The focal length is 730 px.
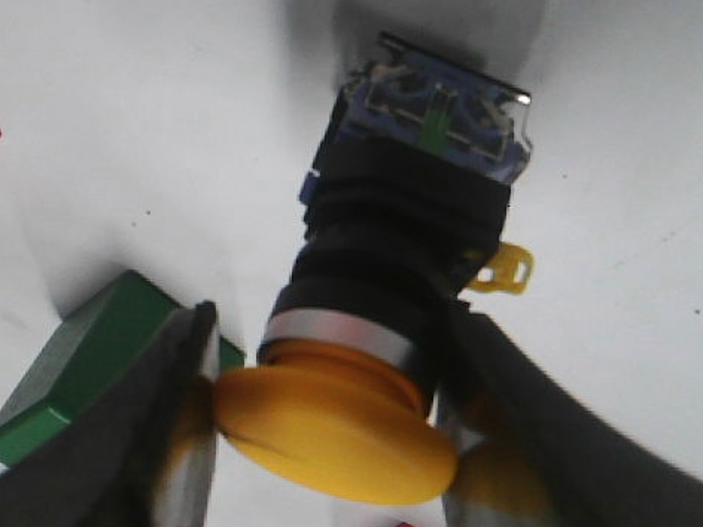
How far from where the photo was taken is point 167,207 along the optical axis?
0.639ft

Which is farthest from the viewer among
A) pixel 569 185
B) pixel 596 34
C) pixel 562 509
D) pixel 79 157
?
pixel 79 157

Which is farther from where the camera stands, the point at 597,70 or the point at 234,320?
the point at 234,320

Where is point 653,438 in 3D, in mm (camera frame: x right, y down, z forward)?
(84, 48, 214)

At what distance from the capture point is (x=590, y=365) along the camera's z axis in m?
0.199

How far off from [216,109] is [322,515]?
0.188 metres

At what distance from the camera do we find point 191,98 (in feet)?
0.548

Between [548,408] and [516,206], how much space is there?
0.290 feet

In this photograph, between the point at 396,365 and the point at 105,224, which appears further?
the point at 105,224

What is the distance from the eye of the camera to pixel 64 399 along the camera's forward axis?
19.1 cm

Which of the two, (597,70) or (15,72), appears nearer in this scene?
(597,70)

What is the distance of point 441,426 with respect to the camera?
0.371ft

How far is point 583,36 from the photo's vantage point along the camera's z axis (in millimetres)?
134

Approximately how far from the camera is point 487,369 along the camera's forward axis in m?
0.094

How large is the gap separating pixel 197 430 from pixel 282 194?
9.6 cm

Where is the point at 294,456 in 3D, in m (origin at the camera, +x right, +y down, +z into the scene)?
(-0.008, 0.026, 0.102)

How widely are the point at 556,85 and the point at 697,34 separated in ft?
0.083

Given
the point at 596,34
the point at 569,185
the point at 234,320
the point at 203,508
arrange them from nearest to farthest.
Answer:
the point at 203,508 → the point at 596,34 → the point at 569,185 → the point at 234,320

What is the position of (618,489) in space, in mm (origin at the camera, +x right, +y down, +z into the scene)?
(23, 20, 68)

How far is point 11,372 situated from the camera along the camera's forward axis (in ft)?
0.921

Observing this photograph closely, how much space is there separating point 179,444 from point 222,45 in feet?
0.318

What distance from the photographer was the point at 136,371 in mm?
93

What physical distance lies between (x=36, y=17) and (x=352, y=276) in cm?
10.2
